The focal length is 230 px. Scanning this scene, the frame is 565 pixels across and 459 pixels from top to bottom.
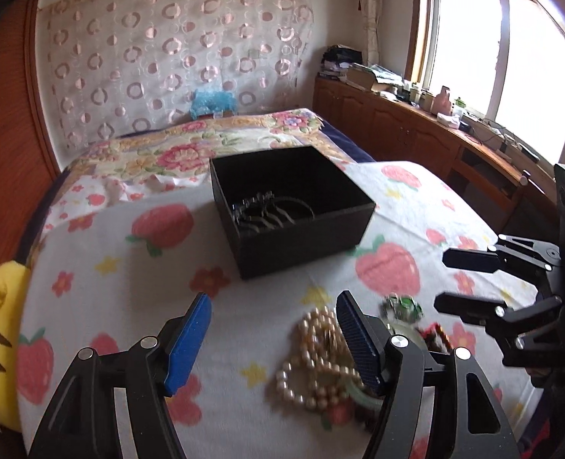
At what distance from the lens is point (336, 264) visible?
0.719 ft

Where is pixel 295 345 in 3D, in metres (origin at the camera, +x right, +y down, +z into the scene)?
(0.010, 0.086, 0.159)

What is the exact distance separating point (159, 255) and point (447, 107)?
68.44 inches

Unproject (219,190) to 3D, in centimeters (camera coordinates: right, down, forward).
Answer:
(-5.5, -3.4, 20.1)

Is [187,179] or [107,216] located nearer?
[107,216]

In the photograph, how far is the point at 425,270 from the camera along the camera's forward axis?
221 millimetres

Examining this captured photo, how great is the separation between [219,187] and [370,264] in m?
0.163

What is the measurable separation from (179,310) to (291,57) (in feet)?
7.170

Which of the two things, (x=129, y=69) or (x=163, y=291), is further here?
(x=129, y=69)

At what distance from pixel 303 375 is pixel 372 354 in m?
0.094

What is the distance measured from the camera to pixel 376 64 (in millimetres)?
1506

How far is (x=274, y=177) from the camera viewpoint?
0.924ft

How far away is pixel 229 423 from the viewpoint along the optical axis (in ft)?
0.366

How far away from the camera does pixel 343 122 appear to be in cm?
179.3

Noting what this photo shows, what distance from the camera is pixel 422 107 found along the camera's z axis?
1341 mm

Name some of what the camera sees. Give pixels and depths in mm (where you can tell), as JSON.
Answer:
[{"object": "silver hair comb", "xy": [258, 211], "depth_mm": 245}, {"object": "black open box", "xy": [294, 206], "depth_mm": 258}, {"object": "pearl necklace", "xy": [313, 365]}]

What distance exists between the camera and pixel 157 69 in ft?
4.332

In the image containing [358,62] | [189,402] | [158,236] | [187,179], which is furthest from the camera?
[358,62]
